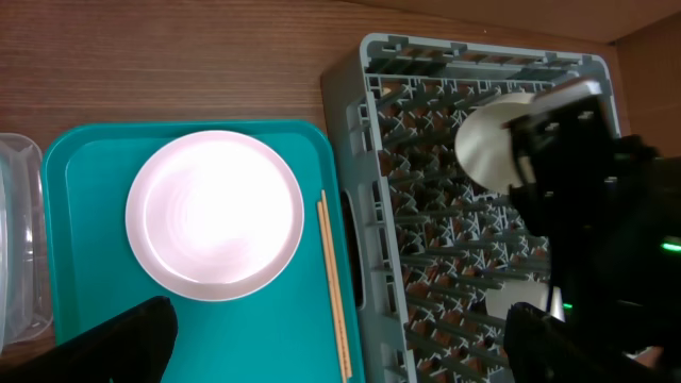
Pixel x=291, y=61 sits 0.458 metres from the camera.
The distance of pixel x=288, y=362 from pixel x=417, y=144 is about 0.337 metres.
Between pixel x=417, y=144 and pixel x=577, y=118, the more distant from the lens is pixel x=417, y=144.
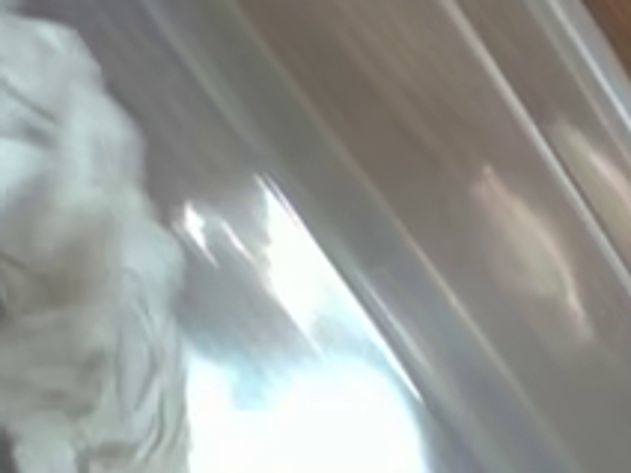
Pixel x=248, y=444 sits 0.216 metres from the camera.
The distance of pixel x=108, y=16 from pixel x=10, y=93 is about 0.071 metres.
Between pixel x=58, y=468 and pixel x=108, y=16, the more distant from the lens is pixel x=108, y=16.
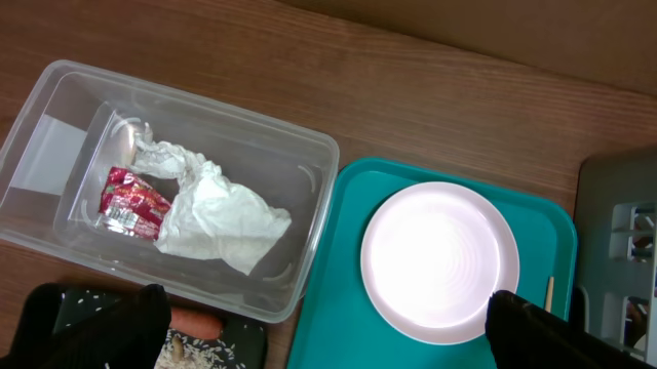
Pixel x=300, y=284 sits 0.310 metres from the camera.
The distance of pixel x=426, y=71 from pixel x=98, y=34 is about 0.458 metres.
Between pixel x=426, y=71 and pixel x=122, y=195, the more distant from the lens is pixel x=426, y=71.
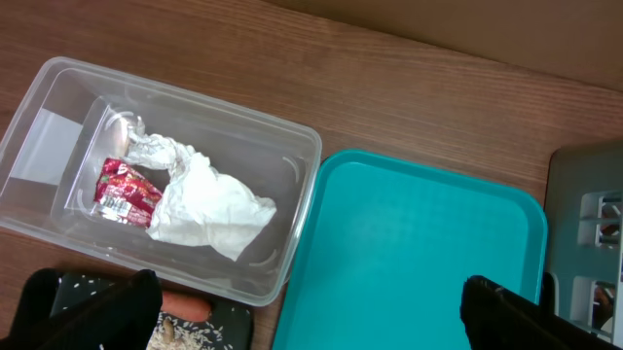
Pixel x=69, y=263 sits 0.405 metres from the camera.
The distance of pixel x=19, y=261 from pixel x=69, y=263 is about 0.064 metres.
